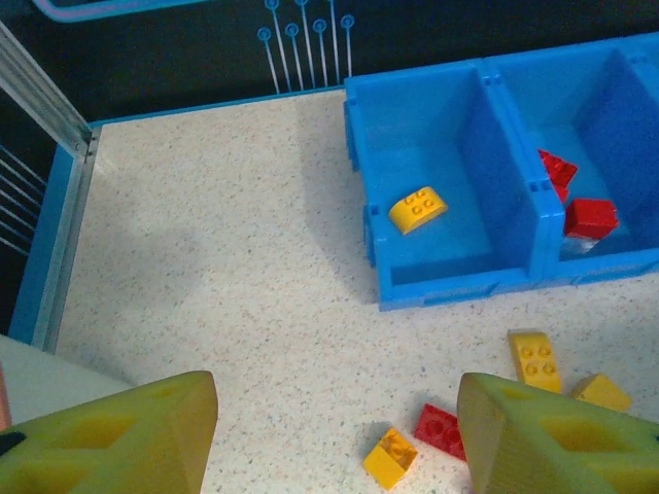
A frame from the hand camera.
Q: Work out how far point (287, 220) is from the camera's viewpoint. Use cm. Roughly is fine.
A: It's about 49 cm away.
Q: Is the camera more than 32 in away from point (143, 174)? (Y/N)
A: N
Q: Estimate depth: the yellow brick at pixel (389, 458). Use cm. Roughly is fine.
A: 34 cm, roughly.
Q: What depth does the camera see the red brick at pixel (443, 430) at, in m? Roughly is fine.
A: 0.35 m.
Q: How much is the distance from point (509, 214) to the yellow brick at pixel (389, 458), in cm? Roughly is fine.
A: Straight line: 25 cm.
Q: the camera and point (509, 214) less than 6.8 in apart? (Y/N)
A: N
